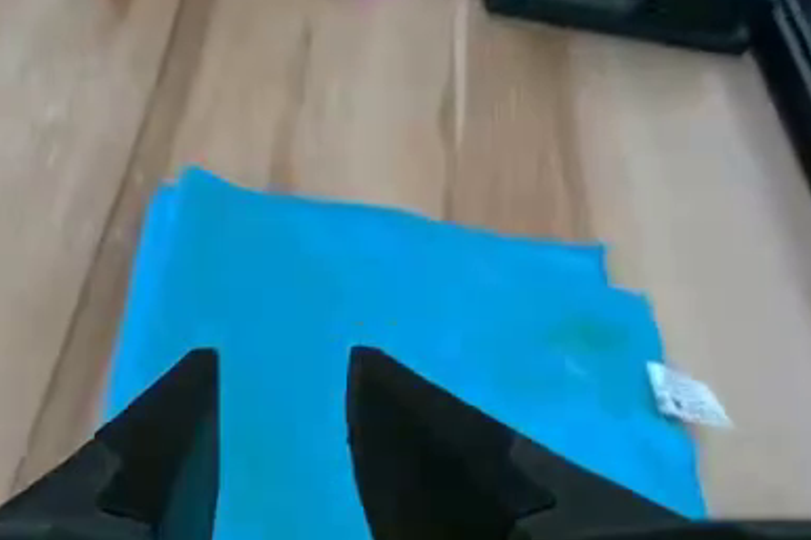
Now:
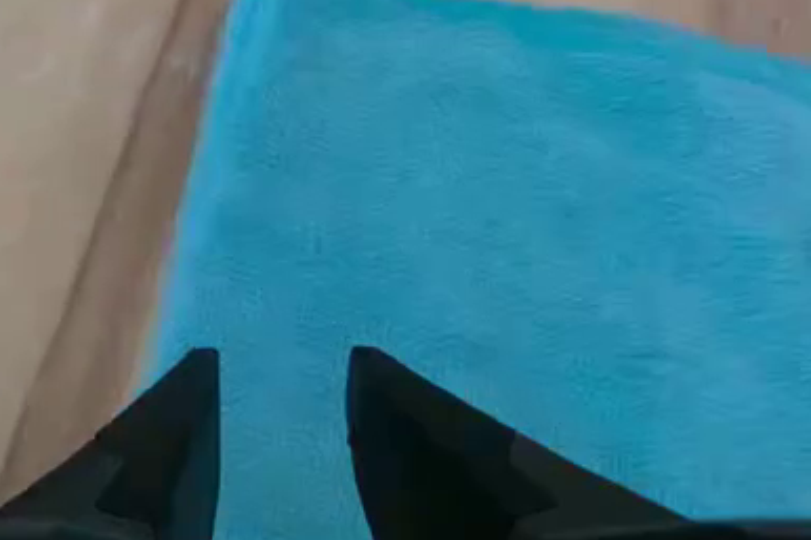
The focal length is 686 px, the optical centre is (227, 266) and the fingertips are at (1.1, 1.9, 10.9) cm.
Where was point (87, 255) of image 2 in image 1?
[57, 368]
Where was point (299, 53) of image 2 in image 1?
[195, 230]
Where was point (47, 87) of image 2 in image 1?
[28, 253]
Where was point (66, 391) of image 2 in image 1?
[45, 457]
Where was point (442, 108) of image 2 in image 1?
[289, 263]
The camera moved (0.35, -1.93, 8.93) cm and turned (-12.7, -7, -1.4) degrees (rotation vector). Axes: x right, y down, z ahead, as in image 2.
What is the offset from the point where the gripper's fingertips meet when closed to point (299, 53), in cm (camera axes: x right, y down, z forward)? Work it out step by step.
Match in image 1: (195, 230)
Lens distortion: small, but the parallax is too slight for a reliable depth
Depth ~ 17.1 cm
Right of the camera = (x - centre x) * depth / focal length = (299 - 227) * 17.1 / 686 = 1.8 cm
Down from the camera = (y - centre y) * depth / focal length = (53 - 266) * 17.1 / 686 = -5.3 cm
Offset = (right, down, depth) - fingertips = (1.8, -5.3, 17.1) - (1.1, 1.9, 10.9) = (0.7, -7.2, 6.2) cm
If I closed now, would that point be between the fingertips? no
